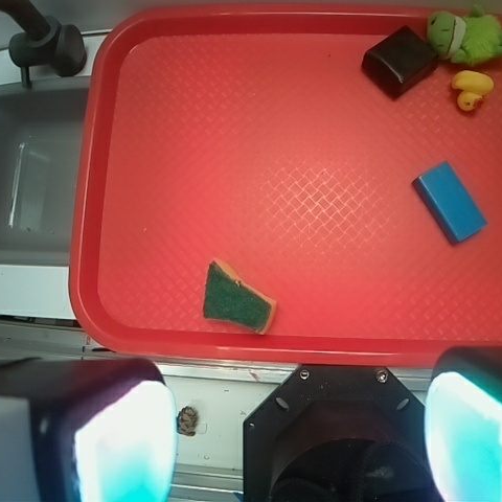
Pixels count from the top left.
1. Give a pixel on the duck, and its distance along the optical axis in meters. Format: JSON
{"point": [473, 90], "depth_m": 0.273}
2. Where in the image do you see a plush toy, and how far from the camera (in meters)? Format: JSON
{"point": [471, 35], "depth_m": 0.270}
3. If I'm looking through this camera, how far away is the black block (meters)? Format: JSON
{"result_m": 0.278}
